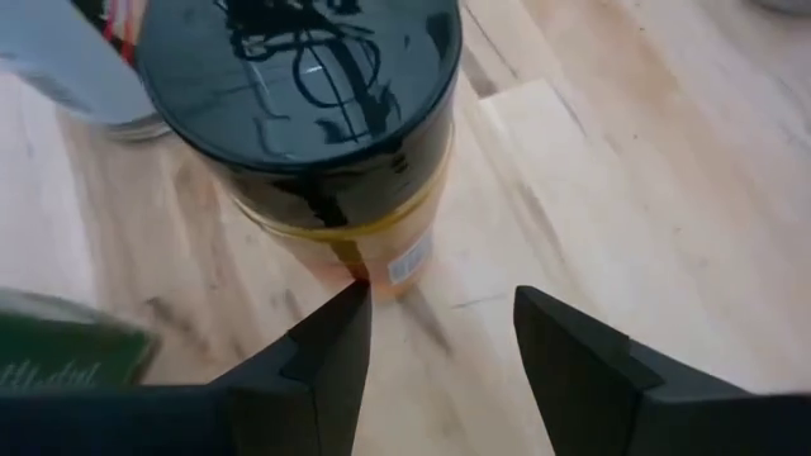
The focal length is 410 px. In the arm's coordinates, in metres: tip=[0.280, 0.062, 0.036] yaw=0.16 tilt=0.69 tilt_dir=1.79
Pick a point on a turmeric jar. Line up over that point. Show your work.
Turmeric jar: at (299, 86)
Where the gripper would land: (441, 320)
Error right in the image ≈ -0.023 m
Error up in the image ≈ 0.021 m
Image right, in the arm's axes = (cos(yaw), sin(yaw)) = (cos(0.16), sin(0.16)) = (0.987, 0.159)
Image up, in the arm's axes = (-sin(yaw), cos(yaw)) = (-0.159, 0.987)
Move = error right · image right + error up · image up = -0.023 · (0.987, 0.159) + 0.021 · (-0.159, 0.987) = (-0.026, 0.017) m
Target = tip + move = (0.280, 0.062) + (-0.026, 0.017) = (0.254, 0.079) m
Distance to move = √((-0.026)² + 0.017²) = 0.031 m
Lined up before moving (within 0.02 m)? 0.031 ≥ 0.02, so no
